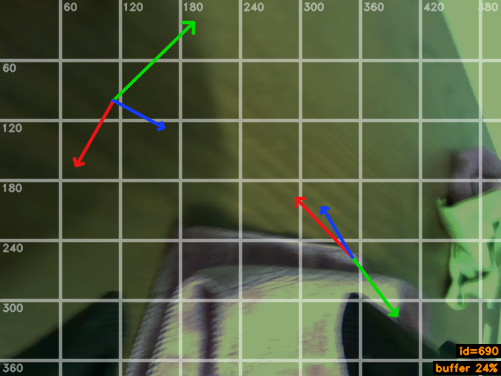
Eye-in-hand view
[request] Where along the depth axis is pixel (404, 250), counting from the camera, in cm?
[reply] ~38.4 centimetres
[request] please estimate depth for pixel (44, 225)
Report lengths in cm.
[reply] ~11.4 centimetres
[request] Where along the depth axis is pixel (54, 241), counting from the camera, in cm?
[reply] ~11.6 centimetres
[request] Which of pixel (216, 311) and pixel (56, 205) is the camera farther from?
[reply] Pixel (216, 311)
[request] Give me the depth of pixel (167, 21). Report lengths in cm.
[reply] ~14.6 centimetres
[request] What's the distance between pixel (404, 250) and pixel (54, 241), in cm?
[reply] ~36.2 centimetres
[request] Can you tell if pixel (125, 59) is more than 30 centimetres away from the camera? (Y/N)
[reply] N
